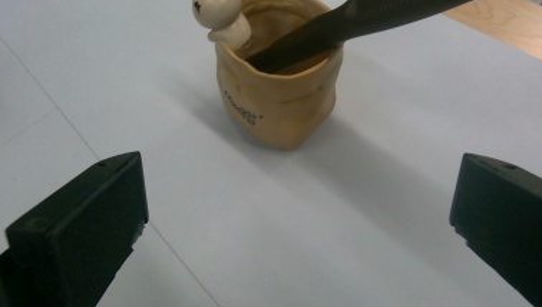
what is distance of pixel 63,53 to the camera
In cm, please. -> 28.9 cm or so.
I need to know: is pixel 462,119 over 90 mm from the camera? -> Yes.
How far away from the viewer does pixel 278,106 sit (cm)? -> Maybe 17.8 cm.
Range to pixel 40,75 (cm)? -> Around 27.8 cm.
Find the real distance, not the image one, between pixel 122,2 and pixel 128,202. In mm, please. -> Straight line: 317 mm.
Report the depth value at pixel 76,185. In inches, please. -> Looks like 2.8 in.
